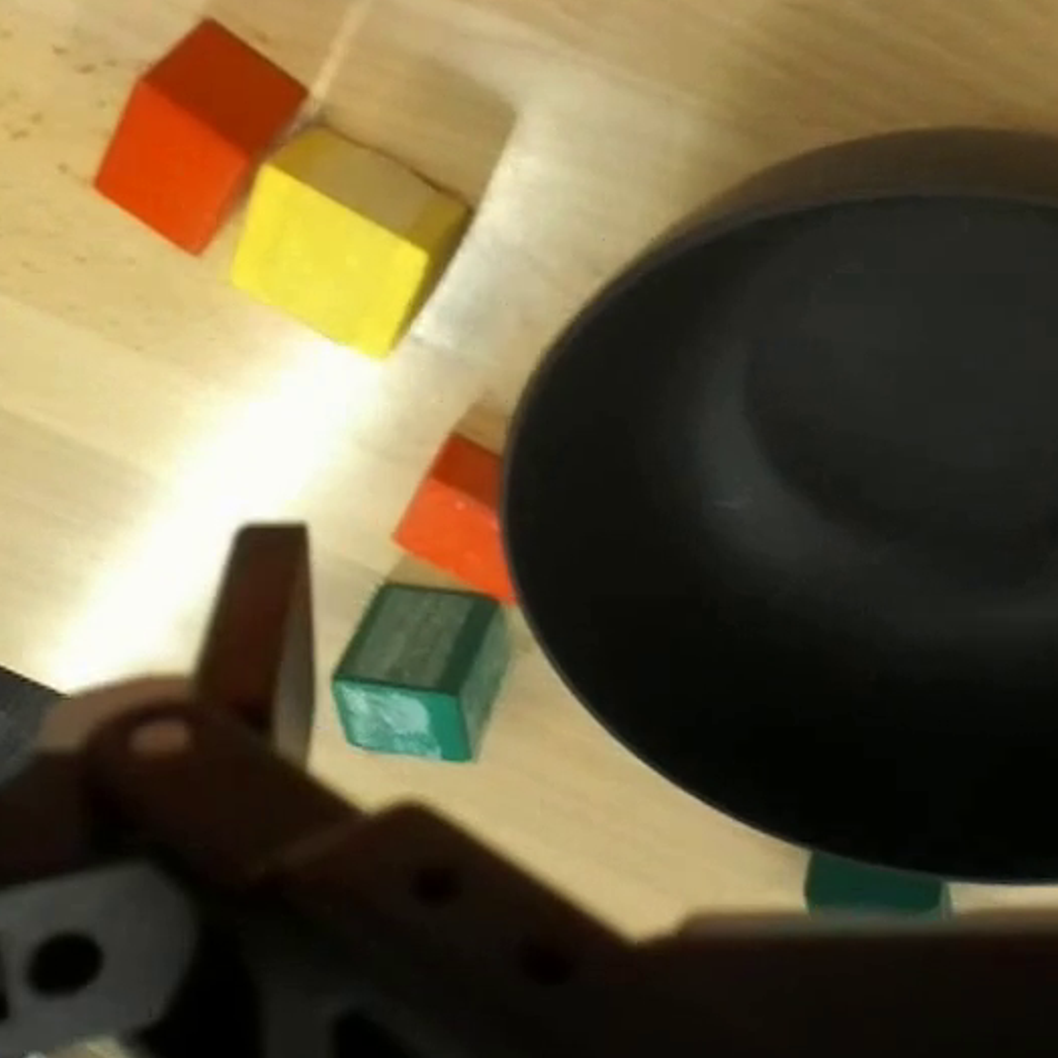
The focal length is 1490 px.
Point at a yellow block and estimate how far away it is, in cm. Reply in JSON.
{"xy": [355, 225], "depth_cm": 30.8}
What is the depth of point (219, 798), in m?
0.106
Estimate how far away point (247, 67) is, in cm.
32.2
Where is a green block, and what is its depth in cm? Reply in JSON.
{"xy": [417, 680], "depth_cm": 39.2}
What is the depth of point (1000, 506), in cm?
33.7
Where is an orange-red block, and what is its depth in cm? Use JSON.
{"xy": [209, 108], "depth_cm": 30.9}
